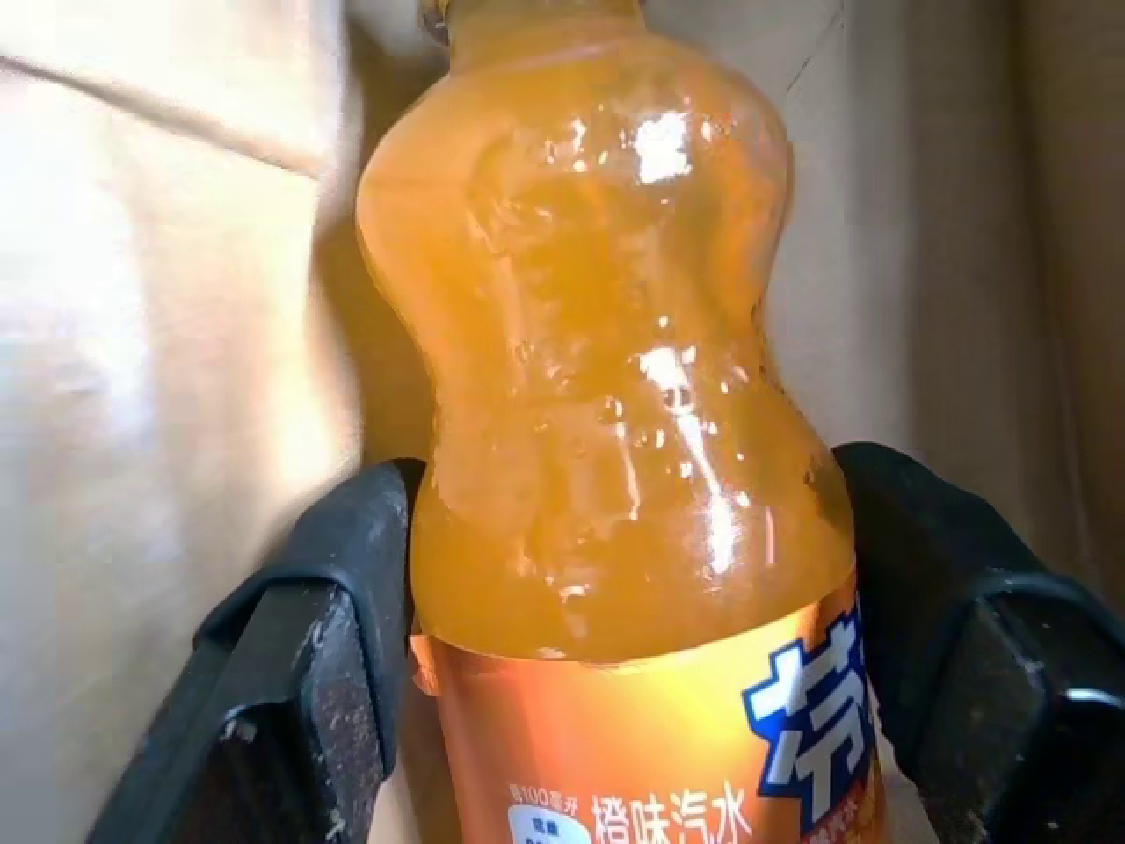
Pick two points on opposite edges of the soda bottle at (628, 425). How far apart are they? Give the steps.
Actual size ≈ 4.5 cm
Endpoints: (431, 454), (791, 402)
Size in the image = √((791 − 431)² + (454 − 402)²) = 364 px
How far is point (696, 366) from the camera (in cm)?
7.8
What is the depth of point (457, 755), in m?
0.083
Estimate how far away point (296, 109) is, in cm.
9.3
